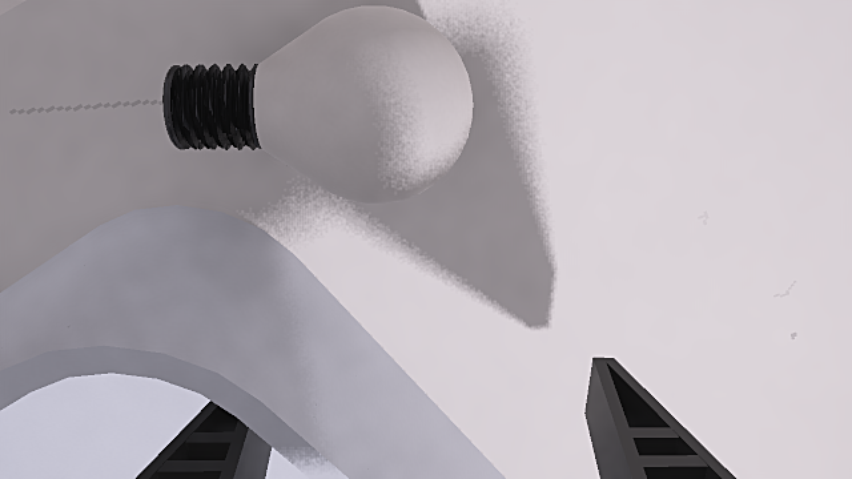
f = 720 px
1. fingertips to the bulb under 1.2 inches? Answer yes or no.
No.
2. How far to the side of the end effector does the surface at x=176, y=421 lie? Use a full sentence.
Taken left-right from the claw, the surface at x=176, y=421 is located 2.1 inches left.
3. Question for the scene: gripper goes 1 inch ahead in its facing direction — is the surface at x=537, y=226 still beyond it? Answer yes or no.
No.
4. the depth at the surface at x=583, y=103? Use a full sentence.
The surface at x=583, y=103 sits 4.5 inches from the camera.
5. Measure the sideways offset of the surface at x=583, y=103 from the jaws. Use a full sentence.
The sideways correction needed to align the end effector with the surface at x=583, y=103 is 1.0 inches right.
